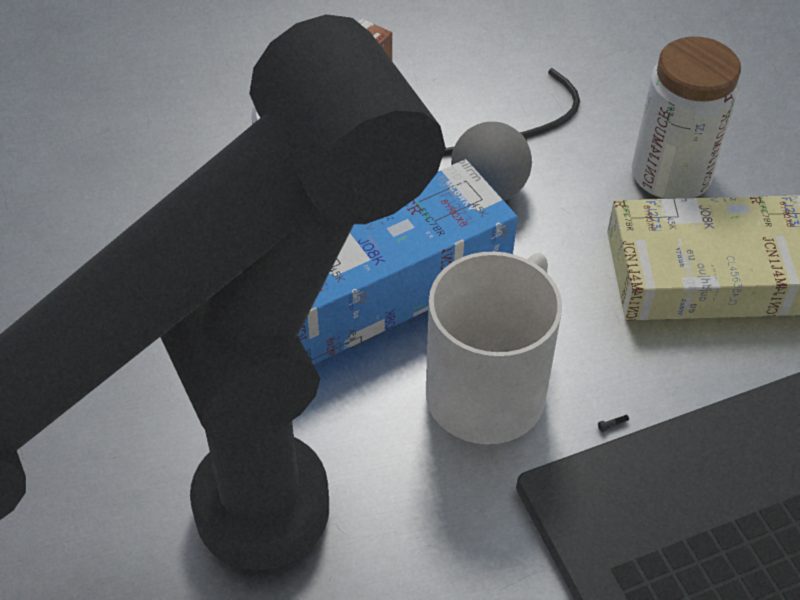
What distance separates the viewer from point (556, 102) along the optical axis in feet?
3.58

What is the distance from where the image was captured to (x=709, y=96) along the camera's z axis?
924mm

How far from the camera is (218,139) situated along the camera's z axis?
106.0 centimetres

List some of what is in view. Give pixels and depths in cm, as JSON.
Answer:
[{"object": "bolt", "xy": [612, 422], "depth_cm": 87.3}, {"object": "mug", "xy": [491, 321], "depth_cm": 89.5}]

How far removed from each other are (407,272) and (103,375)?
0.31 m

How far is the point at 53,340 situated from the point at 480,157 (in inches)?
17.65

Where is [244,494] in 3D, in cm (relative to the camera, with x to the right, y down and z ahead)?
(-9.8, 12.2, 76.1)

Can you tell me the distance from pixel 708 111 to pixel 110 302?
0.53m

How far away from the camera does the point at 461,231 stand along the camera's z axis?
0.91 metres

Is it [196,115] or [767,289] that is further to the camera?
[196,115]

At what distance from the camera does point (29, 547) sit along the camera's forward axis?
81.5 cm

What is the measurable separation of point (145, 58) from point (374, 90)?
2.059 ft

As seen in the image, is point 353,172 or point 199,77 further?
point 199,77

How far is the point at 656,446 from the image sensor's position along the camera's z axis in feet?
2.80

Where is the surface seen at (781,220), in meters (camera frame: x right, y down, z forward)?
(0.300, -0.063, 0.953)

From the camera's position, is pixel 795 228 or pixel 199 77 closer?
pixel 795 228

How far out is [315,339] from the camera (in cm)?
88.7

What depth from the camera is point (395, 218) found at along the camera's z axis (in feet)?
3.00
